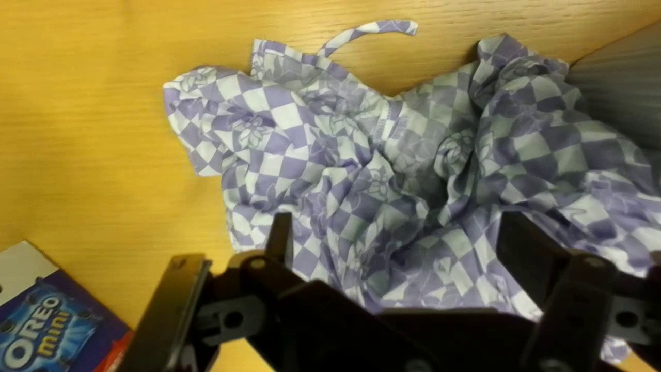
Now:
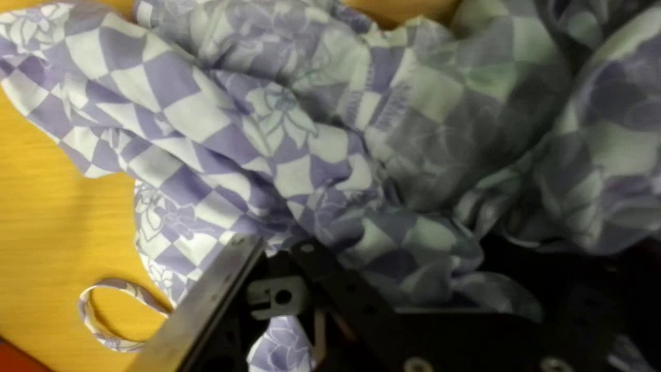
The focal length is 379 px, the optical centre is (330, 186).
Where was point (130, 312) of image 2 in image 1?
hidden
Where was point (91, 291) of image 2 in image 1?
hidden
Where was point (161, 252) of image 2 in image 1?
hidden
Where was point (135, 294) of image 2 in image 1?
hidden
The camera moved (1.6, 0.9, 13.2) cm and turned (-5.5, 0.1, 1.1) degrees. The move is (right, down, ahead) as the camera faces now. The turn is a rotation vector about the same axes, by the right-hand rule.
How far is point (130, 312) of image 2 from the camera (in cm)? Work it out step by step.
In image 1: hidden, so can't triangulate
Depth: about 21.7 cm
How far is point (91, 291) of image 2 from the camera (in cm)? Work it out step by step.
In image 1: hidden, so can't triangulate
Depth: about 21.3 cm
